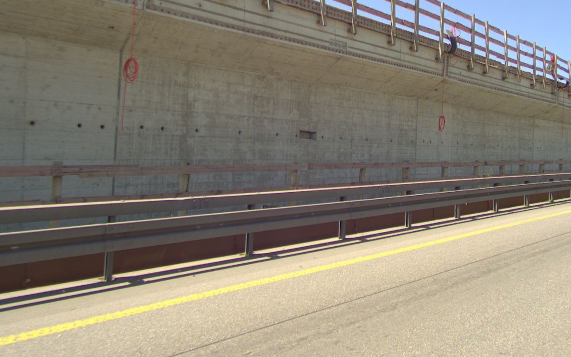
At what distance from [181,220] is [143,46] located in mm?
3550

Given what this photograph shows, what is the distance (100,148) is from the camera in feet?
27.0

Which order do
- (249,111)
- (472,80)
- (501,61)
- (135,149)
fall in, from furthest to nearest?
1. (501,61)
2. (472,80)
3. (249,111)
4. (135,149)

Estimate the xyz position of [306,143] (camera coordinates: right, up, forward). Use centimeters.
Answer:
(55, 92, 1137)

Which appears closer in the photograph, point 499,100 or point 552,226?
point 552,226

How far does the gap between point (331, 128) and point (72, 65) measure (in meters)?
6.67

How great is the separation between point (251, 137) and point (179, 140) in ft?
6.06

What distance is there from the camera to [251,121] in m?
10.3

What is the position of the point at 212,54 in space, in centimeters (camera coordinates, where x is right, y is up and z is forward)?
(-161, 261, 923)

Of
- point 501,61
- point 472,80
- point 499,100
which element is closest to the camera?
point 472,80

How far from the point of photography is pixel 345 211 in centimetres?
726

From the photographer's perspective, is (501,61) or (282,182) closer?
(282,182)

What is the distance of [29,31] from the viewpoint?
7.28 metres

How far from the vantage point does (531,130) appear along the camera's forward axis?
20.3 meters

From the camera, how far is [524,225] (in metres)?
8.90

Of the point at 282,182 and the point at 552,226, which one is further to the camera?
the point at 282,182

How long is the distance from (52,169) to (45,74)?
7.16 ft

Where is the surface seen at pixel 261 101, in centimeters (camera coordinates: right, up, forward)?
(-59, 182, 1042)

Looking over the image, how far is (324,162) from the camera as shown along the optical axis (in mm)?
11832

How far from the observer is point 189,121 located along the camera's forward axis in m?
9.29

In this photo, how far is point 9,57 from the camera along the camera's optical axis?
7.21 m

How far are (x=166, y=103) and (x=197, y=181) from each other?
68.9 inches

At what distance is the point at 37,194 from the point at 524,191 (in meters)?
11.6
